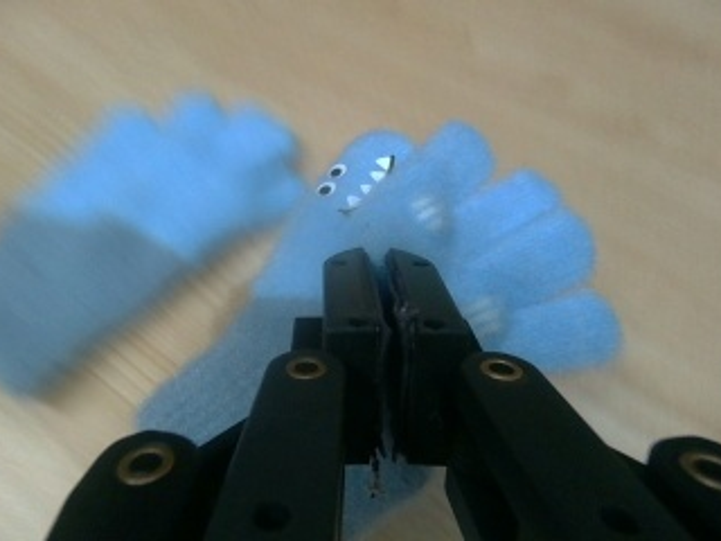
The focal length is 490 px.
Quick sanity check: point (x=165, y=233) more than 21 cm out from the camera?
No

Does point (x=294, y=406) appear closer to the camera than point (x=174, y=89) in this picture?
Yes

How far away does point (x=84, y=305) sit from the point where this was shot? Round it.
15 cm

